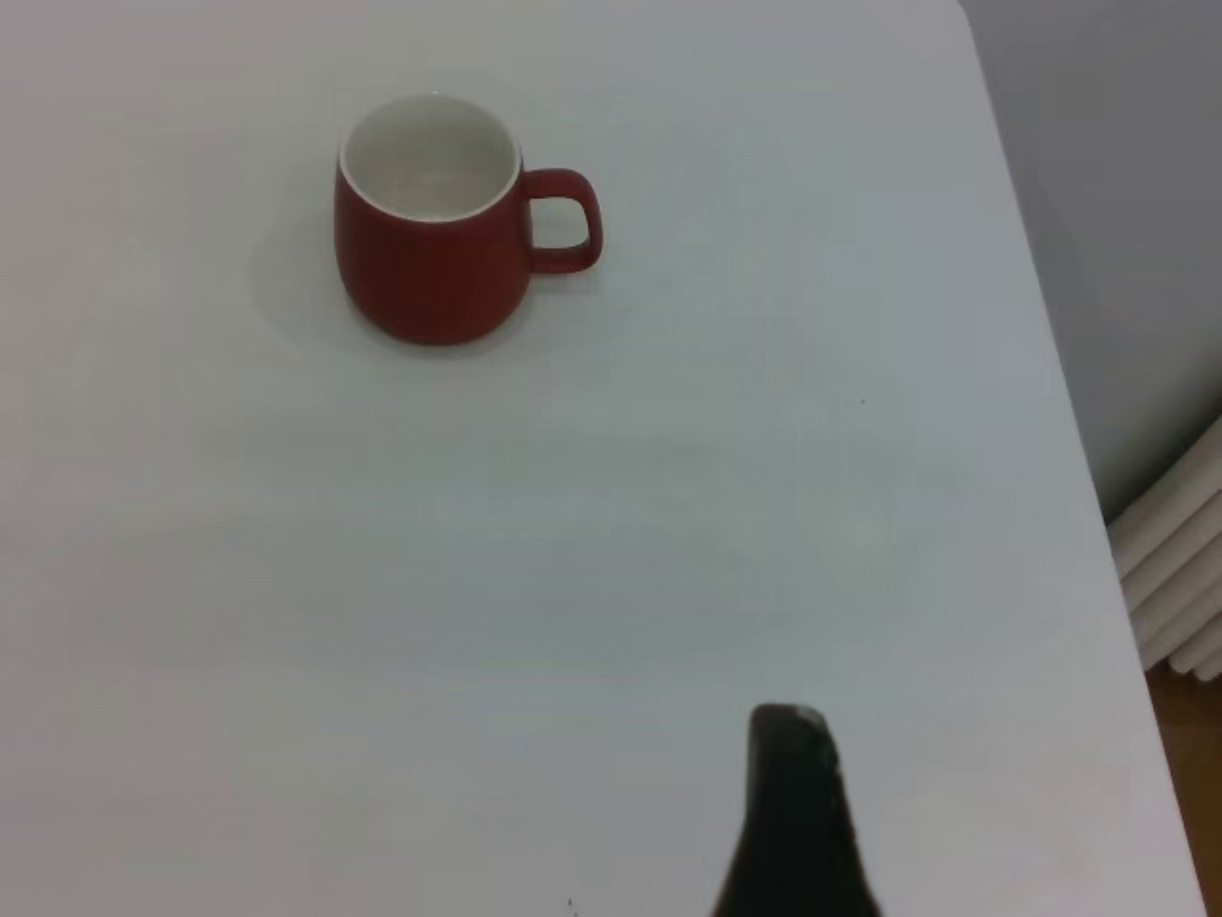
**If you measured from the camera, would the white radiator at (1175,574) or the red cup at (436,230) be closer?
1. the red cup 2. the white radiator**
1

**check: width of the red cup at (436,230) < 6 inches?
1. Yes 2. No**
1

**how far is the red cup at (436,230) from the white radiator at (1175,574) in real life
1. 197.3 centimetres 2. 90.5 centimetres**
2

